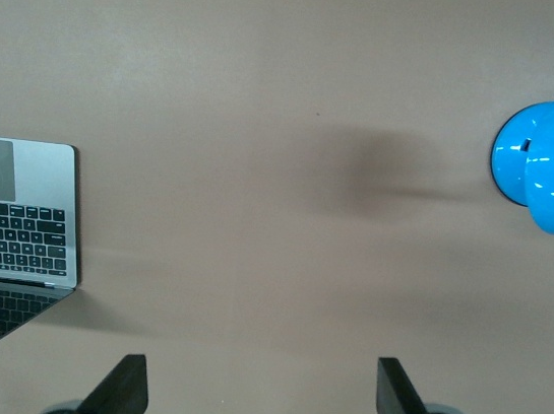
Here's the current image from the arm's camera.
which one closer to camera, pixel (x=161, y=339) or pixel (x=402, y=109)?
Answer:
pixel (x=402, y=109)
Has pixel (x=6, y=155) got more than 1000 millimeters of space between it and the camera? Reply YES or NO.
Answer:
NO
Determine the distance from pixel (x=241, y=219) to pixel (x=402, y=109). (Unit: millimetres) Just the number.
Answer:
267
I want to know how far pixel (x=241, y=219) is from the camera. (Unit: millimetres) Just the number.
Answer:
564
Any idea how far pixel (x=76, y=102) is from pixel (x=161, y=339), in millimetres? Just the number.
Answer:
363
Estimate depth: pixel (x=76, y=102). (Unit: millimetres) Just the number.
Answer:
548
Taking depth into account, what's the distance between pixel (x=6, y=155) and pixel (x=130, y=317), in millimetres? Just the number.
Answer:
286
